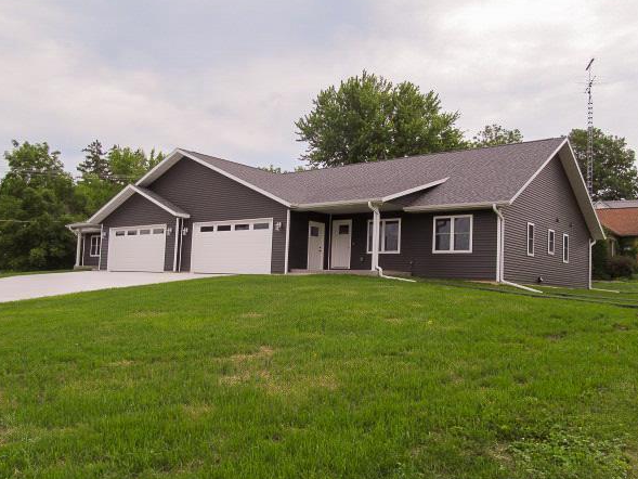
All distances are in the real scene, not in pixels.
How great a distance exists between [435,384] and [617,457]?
1666 mm

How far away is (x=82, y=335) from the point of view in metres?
7.41

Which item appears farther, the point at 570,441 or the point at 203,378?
the point at 203,378

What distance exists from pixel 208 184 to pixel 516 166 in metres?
11.6

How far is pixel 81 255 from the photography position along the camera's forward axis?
33.2m

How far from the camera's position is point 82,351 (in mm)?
6376

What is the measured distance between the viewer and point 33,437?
3810 millimetres

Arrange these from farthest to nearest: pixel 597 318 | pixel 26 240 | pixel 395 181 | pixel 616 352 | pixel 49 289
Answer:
pixel 26 240 > pixel 395 181 > pixel 49 289 > pixel 597 318 > pixel 616 352

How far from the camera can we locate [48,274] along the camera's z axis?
24.7m

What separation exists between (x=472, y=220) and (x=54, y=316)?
12.5 m

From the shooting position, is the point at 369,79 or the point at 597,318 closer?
the point at 597,318

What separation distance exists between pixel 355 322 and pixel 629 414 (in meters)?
4.13

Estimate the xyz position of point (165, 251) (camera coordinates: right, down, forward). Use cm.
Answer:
(-650, 53, 2297)

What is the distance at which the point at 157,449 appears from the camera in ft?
11.7

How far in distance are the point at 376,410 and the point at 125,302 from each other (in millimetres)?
8039

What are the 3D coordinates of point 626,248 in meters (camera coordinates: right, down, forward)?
(19.77, 0.60, 35.60)

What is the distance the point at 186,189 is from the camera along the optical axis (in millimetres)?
22879

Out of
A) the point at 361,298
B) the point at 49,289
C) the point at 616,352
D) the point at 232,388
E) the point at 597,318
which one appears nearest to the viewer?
the point at 232,388

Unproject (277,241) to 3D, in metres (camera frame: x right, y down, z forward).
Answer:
(-1.46, 0.06, 19.38)

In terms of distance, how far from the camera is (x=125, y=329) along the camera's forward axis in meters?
7.79

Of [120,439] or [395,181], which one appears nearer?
[120,439]

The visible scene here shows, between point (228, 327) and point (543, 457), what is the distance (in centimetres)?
504

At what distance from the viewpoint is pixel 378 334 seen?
7.18 metres
